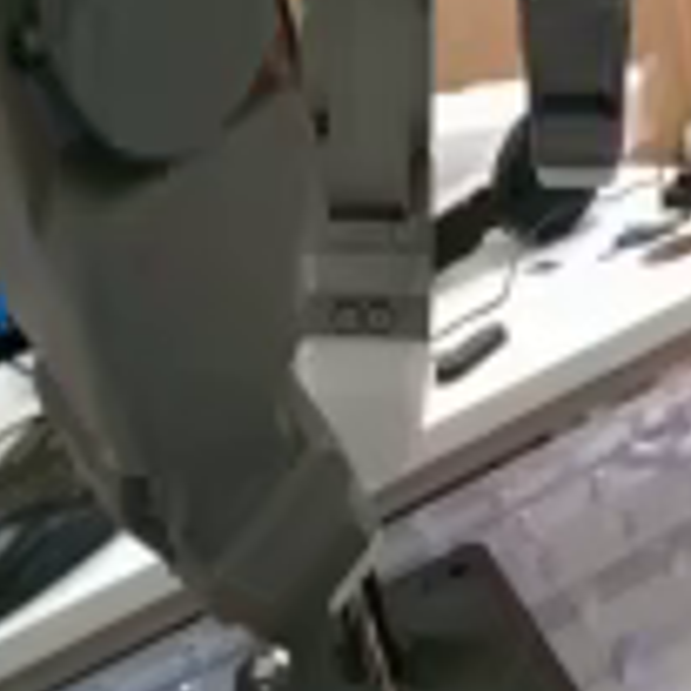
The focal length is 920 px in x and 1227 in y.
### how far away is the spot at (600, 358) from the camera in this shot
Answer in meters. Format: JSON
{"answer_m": 0.604}

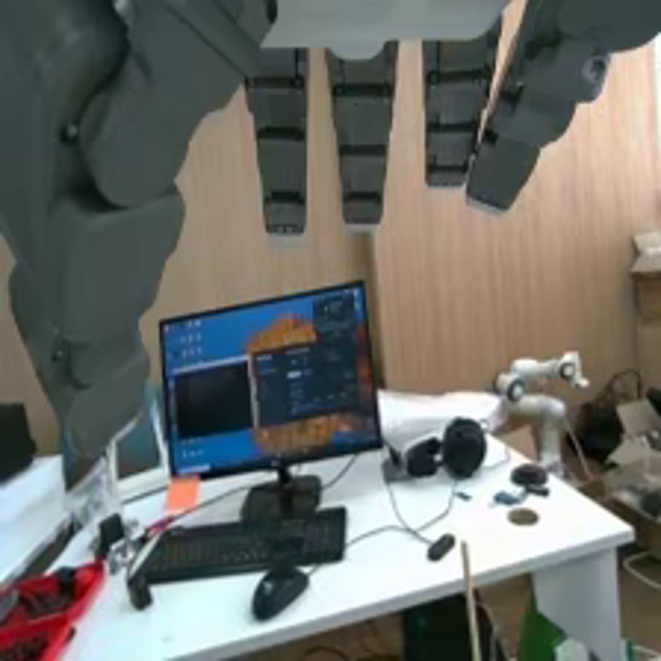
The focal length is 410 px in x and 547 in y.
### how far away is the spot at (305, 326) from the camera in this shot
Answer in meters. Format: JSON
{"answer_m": 1.048}

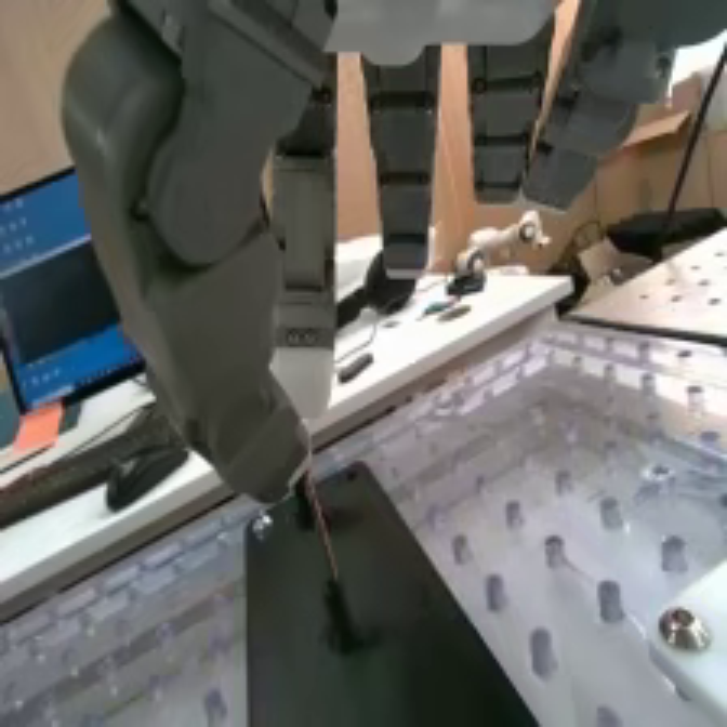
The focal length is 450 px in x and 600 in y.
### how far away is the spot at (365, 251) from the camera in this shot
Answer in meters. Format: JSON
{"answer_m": 1.021}

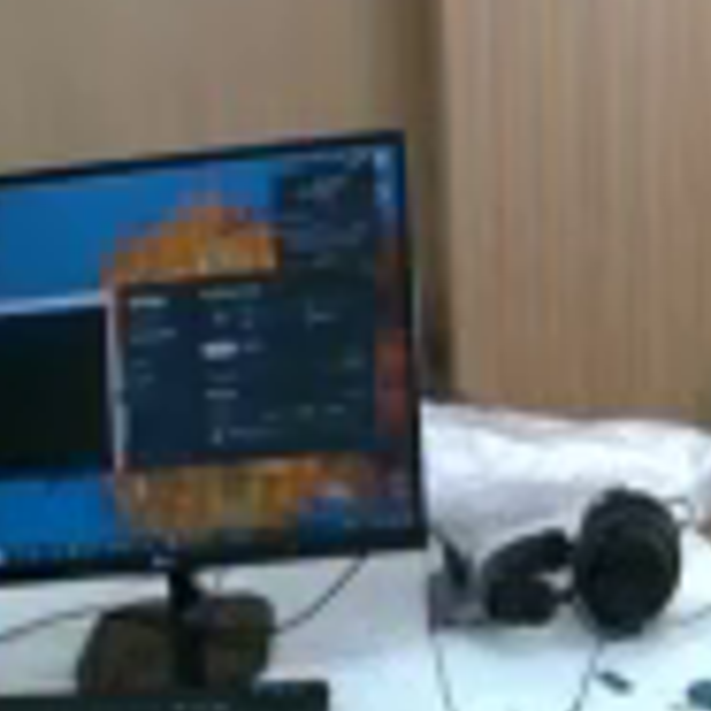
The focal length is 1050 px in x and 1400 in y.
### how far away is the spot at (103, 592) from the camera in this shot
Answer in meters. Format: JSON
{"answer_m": 1.275}

